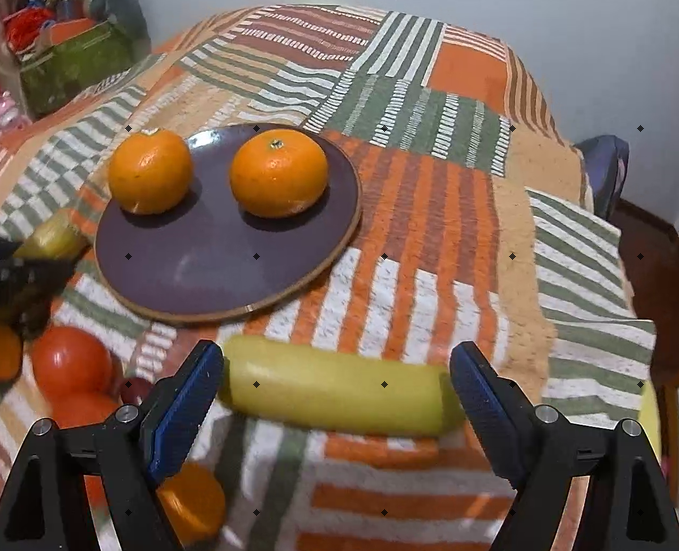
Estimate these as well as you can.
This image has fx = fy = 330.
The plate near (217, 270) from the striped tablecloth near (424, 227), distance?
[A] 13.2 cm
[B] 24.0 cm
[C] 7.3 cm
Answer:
A
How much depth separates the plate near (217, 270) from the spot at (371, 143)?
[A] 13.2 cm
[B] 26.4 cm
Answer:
A
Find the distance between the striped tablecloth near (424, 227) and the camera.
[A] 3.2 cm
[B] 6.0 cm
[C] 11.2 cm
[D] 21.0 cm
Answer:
D
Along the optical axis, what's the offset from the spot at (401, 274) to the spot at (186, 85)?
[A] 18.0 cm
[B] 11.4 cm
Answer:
B
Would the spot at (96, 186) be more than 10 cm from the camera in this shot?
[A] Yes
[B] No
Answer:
A
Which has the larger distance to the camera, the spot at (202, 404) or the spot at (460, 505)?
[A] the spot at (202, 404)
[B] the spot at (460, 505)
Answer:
B
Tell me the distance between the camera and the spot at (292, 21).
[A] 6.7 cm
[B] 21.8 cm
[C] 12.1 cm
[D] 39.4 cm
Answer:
D
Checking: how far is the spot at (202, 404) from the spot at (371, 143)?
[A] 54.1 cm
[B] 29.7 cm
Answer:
B
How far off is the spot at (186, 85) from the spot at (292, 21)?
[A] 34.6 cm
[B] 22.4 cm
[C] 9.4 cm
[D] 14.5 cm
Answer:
B
